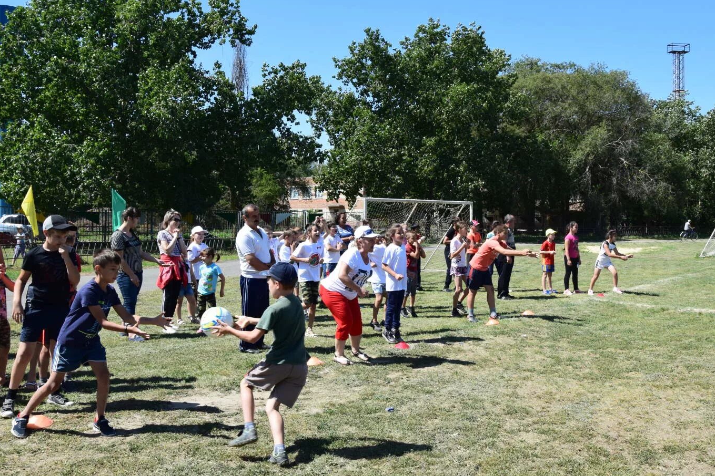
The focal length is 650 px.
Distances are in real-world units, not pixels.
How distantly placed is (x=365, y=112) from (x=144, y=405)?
3494 cm

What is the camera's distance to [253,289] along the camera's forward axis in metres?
8.12

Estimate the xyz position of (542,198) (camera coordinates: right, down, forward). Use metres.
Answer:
(14.13, -3.04, 48.77)

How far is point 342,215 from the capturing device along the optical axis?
38.3 ft

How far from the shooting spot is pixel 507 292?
47.2 feet

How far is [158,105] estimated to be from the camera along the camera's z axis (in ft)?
94.5

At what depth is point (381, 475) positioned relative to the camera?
4.75 meters

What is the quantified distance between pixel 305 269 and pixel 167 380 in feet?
10.2

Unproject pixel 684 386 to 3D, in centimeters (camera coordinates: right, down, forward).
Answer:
(365, 166, 709)

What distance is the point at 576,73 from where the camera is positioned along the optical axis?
49.6 m

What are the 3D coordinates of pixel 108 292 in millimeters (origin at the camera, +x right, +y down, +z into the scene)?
(-2108, 460, 5620)

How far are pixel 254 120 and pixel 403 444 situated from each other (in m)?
30.5

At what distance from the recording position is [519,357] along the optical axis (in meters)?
8.54

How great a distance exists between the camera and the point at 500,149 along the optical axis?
4320 cm

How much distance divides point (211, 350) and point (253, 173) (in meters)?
40.8

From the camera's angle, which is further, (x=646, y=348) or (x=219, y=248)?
(x=219, y=248)

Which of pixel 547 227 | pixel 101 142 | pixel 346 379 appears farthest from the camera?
pixel 547 227

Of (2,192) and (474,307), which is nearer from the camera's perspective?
(474,307)

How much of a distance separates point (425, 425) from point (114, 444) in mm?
2600

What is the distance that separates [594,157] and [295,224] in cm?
2429

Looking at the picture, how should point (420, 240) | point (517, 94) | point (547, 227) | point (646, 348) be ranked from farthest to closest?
point (547, 227) > point (517, 94) > point (420, 240) > point (646, 348)

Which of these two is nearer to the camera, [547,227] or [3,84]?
[3,84]

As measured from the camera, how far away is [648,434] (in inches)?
221
